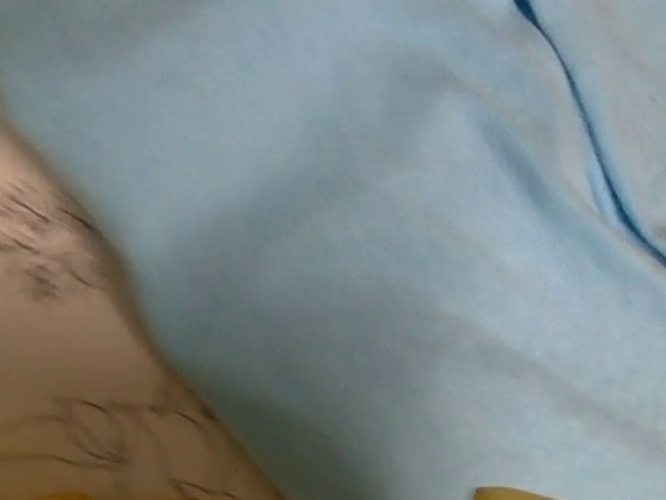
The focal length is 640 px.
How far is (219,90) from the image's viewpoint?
0.350ft

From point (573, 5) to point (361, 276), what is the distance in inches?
3.37

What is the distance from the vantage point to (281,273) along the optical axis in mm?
110

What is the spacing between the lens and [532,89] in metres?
0.145

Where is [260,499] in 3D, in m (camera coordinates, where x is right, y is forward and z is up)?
(-0.012, 0.105, -0.042)

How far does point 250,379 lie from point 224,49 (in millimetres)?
56

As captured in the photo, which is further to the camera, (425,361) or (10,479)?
(425,361)

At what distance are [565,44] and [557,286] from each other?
0.179 ft

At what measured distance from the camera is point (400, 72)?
12.6cm

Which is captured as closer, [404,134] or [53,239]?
[53,239]

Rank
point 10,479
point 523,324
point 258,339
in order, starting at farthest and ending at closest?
point 523,324 > point 258,339 > point 10,479

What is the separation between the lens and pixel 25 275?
8.9 cm

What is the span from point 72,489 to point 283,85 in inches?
2.94

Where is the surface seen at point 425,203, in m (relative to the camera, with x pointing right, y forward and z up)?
(0.018, 0.127, 0.009)

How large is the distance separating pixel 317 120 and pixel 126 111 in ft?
0.113

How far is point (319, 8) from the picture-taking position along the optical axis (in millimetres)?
118

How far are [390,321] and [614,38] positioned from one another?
93 mm

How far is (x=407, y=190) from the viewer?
125 mm

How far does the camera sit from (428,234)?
12.7 cm

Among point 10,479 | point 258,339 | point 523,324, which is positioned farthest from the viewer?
point 523,324

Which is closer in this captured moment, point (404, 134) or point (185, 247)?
point (185, 247)

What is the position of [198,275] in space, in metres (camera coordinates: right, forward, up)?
(-0.022, 0.102, -0.004)

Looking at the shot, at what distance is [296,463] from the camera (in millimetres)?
109
